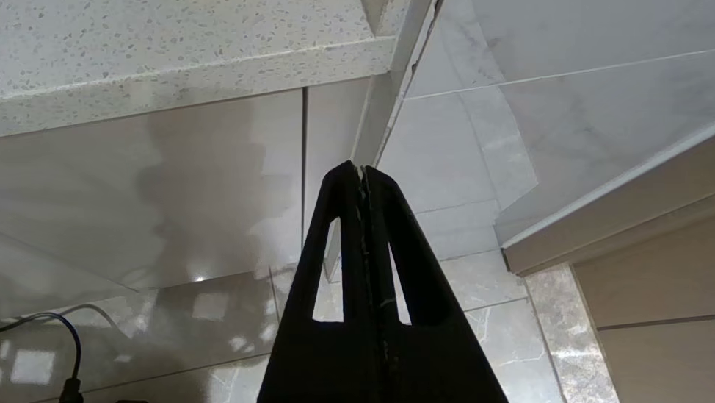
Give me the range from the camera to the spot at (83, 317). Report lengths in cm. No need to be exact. 97 cm
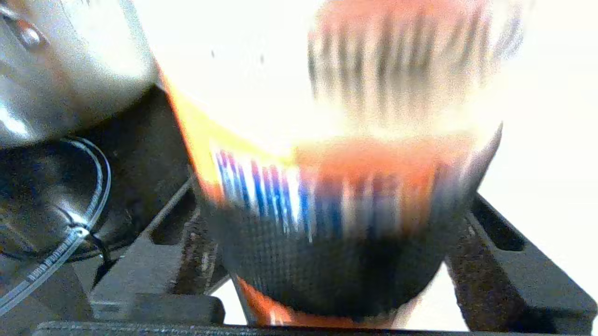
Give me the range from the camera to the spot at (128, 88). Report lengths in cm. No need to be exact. 27 cm
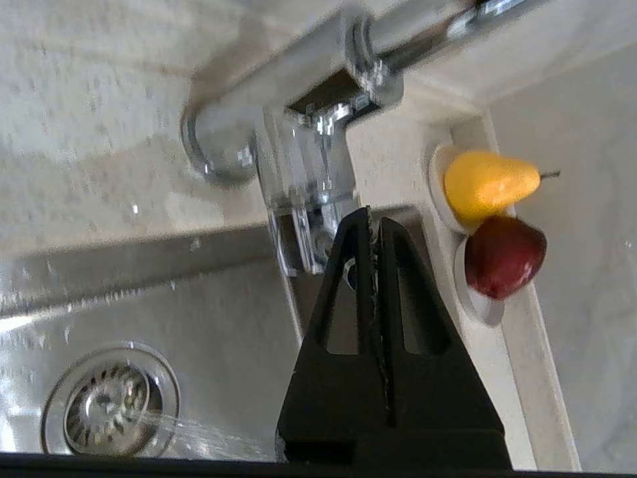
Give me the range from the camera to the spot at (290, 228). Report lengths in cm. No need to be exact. 22 cm
